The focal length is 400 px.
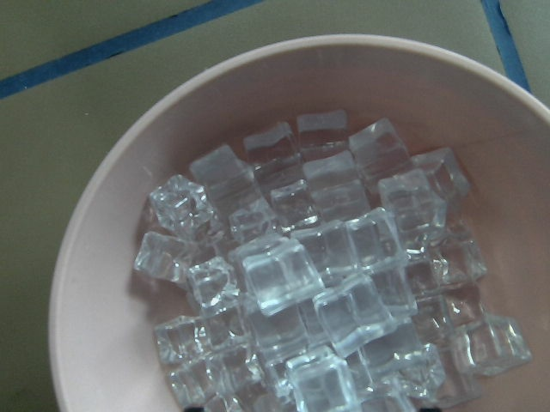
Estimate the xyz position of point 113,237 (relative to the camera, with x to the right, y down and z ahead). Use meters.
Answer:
(-0.064, 0.013, 0.155)

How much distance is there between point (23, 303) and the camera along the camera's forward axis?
9.15 inches

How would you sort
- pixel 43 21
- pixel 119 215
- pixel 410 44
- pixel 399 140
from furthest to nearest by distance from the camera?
pixel 43 21 > pixel 399 140 > pixel 119 215 > pixel 410 44

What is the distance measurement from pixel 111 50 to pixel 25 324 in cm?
16.8

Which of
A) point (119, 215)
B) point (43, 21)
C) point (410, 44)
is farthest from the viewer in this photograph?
point (43, 21)

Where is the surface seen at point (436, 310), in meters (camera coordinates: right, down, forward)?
(0.072, 0.047, 0.178)

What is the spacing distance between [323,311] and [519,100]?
0.346 feet

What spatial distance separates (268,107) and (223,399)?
13.4 centimetres

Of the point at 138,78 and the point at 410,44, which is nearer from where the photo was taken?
the point at 410,44

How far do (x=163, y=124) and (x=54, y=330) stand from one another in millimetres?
80

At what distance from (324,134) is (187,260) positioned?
3.31 inches

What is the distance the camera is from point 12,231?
0.757ft

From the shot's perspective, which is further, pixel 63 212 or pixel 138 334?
pixel 63 212

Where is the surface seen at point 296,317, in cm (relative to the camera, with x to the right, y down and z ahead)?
(0.9, 5.0, 17.6)

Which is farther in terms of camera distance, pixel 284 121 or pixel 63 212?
pixel 63 212

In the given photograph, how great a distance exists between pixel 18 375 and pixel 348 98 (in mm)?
243

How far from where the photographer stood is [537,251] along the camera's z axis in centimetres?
16.6

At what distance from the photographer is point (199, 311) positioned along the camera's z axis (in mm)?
184

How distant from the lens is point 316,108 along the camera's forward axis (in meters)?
0.176

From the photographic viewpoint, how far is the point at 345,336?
6.60 inches

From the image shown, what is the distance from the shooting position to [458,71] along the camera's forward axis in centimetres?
13.3

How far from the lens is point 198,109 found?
0.143m

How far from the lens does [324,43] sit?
5.15 inches
